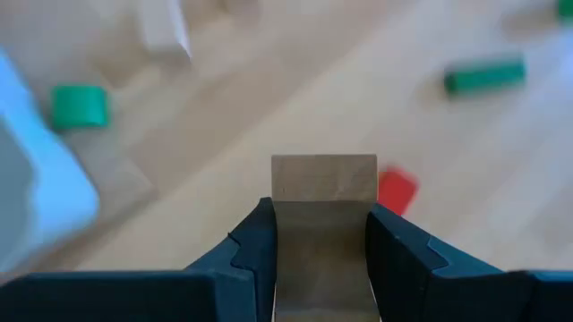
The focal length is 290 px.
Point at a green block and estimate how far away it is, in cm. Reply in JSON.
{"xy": [81, 108], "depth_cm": 22.0}
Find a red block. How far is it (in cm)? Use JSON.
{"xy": [397, 182], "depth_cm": 26.5}
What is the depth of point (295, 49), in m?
0.266
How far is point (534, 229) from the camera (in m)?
0.296
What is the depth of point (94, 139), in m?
0.235
